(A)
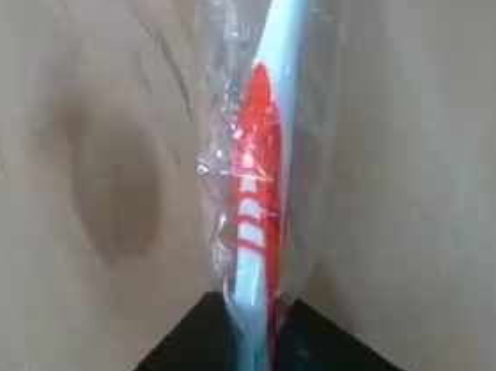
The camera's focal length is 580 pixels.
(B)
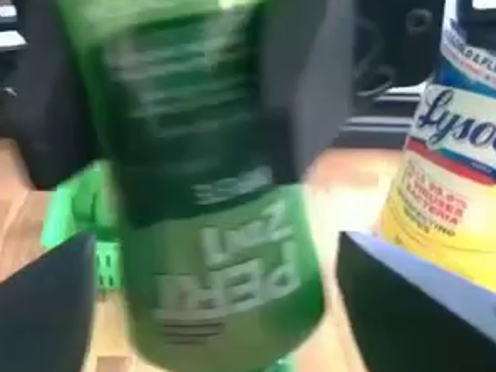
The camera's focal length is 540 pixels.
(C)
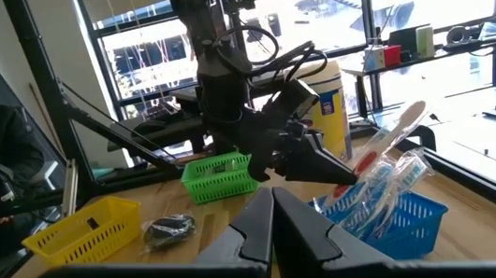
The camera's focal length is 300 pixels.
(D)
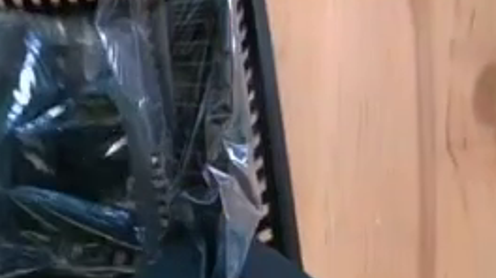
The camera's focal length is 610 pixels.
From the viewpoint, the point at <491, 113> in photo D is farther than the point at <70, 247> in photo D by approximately 75 mm.
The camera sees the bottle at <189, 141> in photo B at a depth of 87 mm.
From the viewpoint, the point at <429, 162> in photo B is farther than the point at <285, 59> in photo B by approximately 265 mm.
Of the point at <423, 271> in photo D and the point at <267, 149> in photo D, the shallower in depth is the point at <267, 149> in photo D.
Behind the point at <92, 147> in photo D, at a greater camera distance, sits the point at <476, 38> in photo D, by 77 mm.
